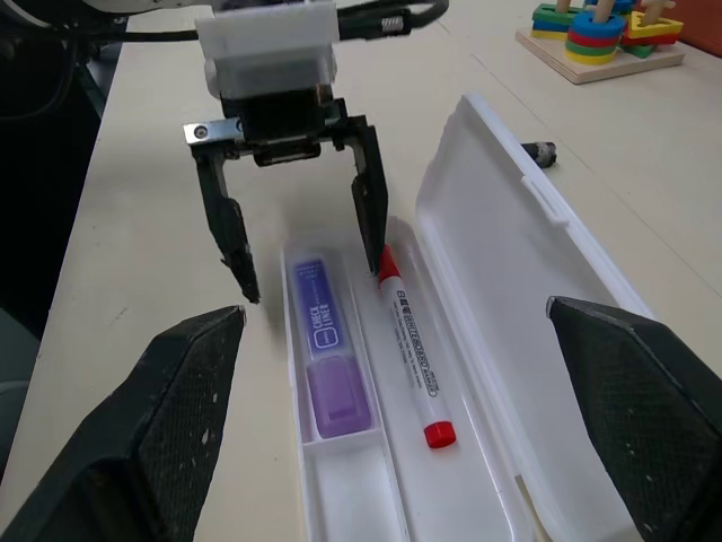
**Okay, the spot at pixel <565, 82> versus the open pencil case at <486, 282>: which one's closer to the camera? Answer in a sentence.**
The open pencil case at <486, 282> is closer.

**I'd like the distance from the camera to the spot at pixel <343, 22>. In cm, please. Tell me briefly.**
Around 17.0cm.

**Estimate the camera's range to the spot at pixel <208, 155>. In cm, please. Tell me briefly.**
About 21.2cm from the camera.

